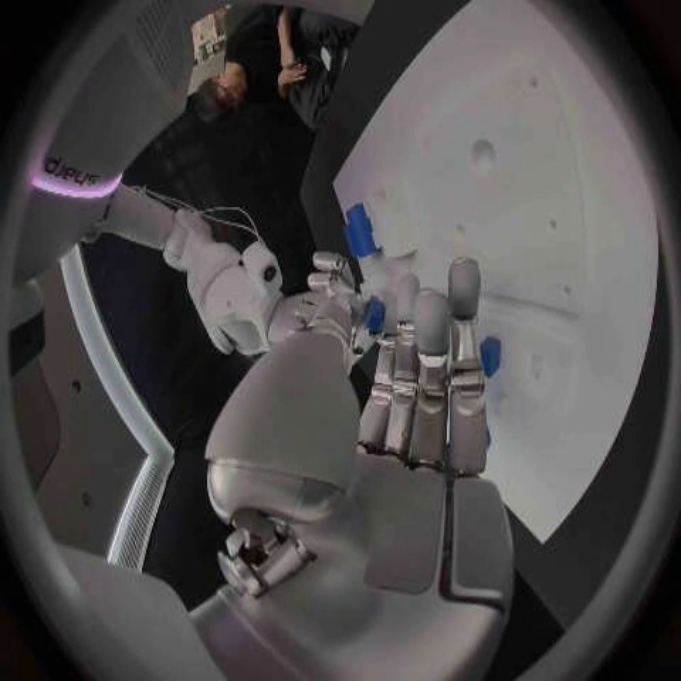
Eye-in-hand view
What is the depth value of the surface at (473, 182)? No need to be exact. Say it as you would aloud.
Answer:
Nine centimetres
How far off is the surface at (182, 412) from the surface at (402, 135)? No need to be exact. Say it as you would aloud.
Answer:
Two hundred fifteen centimetres
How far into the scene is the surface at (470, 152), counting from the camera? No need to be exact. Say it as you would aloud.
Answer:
Nine centimetres
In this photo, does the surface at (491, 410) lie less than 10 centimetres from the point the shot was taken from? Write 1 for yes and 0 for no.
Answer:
0
